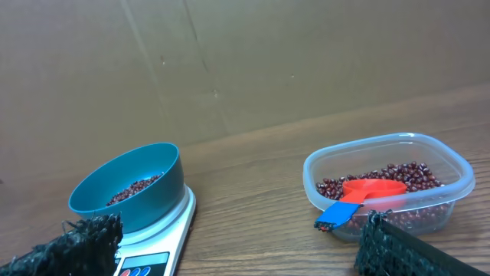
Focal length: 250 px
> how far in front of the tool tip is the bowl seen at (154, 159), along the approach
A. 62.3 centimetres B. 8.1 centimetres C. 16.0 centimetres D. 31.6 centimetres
D
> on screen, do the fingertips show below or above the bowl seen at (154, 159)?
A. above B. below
B
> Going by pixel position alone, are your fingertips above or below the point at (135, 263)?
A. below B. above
B
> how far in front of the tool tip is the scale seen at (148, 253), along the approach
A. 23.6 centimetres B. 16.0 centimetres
B
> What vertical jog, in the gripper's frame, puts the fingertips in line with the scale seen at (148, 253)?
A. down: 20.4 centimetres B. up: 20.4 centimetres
A
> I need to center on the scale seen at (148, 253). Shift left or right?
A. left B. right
A
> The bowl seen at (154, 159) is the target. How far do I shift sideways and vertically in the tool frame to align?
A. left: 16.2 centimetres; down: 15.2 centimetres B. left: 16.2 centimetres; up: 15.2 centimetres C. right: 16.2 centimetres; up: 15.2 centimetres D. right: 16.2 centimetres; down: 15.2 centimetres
A
